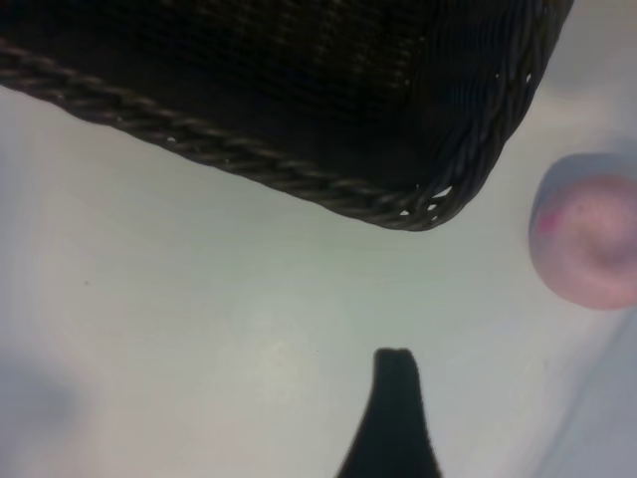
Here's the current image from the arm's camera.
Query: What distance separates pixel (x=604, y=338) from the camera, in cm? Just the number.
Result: 22.4
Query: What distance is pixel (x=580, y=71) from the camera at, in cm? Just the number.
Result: 21.9
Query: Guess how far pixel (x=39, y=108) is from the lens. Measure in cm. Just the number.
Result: 23.5
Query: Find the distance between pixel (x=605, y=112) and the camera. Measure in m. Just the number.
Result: 0.220
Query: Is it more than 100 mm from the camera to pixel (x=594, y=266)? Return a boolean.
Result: true
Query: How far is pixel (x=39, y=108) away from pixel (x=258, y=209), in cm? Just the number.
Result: 11.0
